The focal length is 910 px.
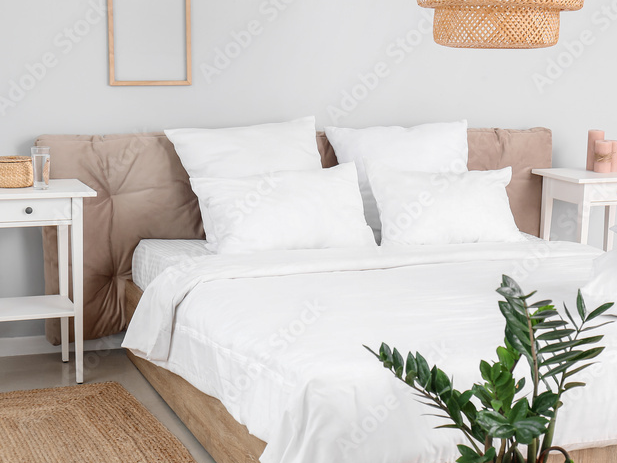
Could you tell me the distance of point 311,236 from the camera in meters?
3.36

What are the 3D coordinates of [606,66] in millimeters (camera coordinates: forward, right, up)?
(4452, 1463, 810)

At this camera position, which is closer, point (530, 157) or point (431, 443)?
point (431, 443)

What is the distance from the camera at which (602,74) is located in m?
4.45

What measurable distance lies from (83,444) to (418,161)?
1783mm

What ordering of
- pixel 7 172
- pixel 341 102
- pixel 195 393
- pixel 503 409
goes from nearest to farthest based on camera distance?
pixel 503 409, pixel 195 393, pixel 7 172, pixel 341 102

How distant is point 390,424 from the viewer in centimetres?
199

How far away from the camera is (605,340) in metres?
2.28

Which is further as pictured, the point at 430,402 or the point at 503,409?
the point at 430,402

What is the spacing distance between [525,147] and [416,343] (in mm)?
2266

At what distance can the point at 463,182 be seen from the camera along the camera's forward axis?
3.60m

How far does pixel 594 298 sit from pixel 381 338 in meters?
0.64

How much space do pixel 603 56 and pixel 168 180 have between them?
2.23 m

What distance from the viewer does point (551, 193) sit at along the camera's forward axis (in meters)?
4.20

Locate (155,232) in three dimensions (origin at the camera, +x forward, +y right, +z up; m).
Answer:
(3.78, -0.63, 0.00)

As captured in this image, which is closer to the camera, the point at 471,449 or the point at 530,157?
the point at 471,449

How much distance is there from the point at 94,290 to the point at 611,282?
2.12 metres

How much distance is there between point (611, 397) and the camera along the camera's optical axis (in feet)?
7.13

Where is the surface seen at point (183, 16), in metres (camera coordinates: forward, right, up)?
(3.81, -0.52, 0.90)

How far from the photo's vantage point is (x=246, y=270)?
300 centimetres

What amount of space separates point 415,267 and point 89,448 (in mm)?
1221

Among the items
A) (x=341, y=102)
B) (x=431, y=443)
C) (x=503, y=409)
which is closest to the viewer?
(x=503, y=409)

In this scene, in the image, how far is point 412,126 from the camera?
4181 mm
